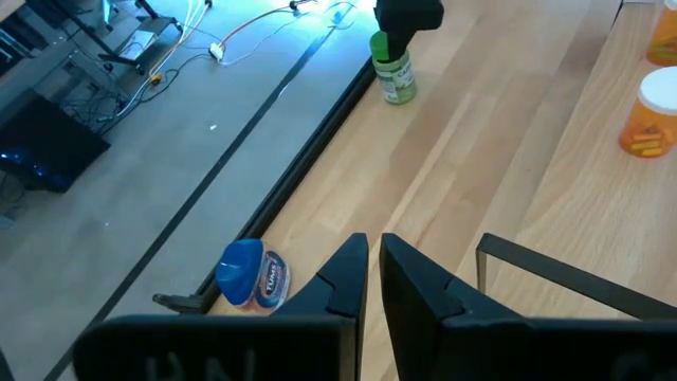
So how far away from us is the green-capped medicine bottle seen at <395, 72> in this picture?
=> about 0.46 m
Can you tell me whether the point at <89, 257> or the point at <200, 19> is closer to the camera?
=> the point at <89, 257>
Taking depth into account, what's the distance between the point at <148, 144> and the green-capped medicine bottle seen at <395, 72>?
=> about 2.20 m
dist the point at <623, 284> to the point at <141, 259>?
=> about 1.90 m
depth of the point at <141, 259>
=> about 1.70 m
